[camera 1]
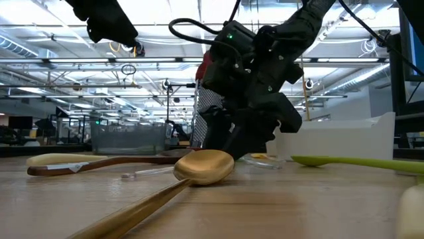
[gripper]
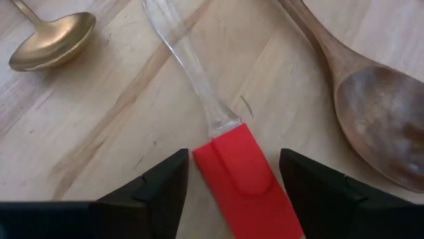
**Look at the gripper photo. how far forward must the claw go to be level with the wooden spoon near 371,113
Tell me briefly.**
0.5 centimetres.

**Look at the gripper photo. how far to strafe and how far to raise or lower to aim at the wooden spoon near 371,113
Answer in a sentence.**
The move is 6.8 centimetres right and 2.2 centimetres up.

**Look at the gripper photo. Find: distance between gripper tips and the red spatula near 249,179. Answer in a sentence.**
I estimate 1.6 centimetres.

